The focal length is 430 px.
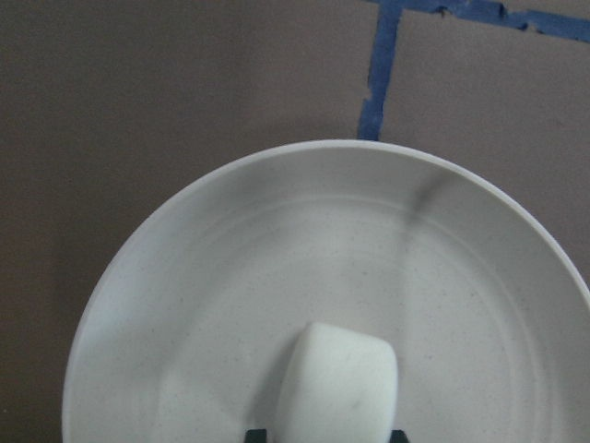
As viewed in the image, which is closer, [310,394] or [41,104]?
[310,394]

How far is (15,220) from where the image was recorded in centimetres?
18.4

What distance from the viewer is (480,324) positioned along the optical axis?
175 millimetres

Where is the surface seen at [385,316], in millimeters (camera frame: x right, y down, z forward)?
(37, 38, 176)

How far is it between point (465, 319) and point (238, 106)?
0.130m

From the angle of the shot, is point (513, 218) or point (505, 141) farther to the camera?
point (505, 141)

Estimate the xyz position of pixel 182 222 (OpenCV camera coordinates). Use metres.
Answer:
(-0.042, 0.000, 0.161)

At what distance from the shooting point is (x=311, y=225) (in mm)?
176

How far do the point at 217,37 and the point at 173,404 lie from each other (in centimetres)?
15.5

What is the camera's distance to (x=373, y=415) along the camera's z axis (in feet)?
0.454

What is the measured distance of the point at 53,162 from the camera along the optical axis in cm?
18.4

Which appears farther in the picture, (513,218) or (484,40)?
(484,40)

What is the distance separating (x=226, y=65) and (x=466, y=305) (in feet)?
0.467

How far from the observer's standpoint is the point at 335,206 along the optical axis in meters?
0.174

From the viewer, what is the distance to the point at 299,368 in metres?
0.146

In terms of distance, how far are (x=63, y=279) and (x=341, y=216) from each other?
121 millimetres

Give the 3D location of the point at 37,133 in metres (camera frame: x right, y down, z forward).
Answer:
(-0.111, -0.039, 0.185)

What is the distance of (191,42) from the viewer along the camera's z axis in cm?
18.5

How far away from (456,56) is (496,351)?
124mm

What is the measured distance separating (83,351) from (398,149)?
13.6cm

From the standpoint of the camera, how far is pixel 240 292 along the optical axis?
0.177 metres
